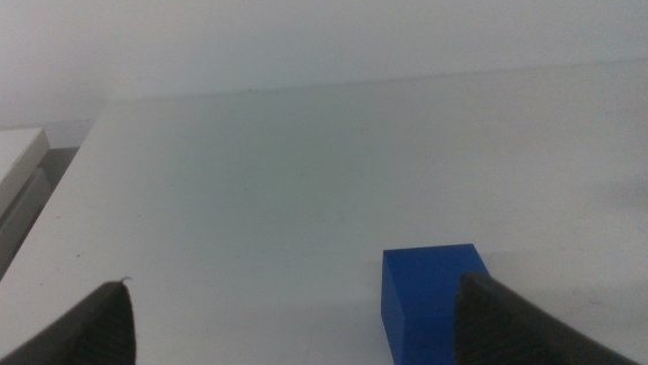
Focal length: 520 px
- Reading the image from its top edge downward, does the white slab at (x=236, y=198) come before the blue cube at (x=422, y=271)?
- Yes
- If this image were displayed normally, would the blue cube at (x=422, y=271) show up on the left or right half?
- Right
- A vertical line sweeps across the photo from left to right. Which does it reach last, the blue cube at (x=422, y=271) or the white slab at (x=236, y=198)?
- The blue cube
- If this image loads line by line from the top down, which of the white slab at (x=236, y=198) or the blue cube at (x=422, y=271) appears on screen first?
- The white slab
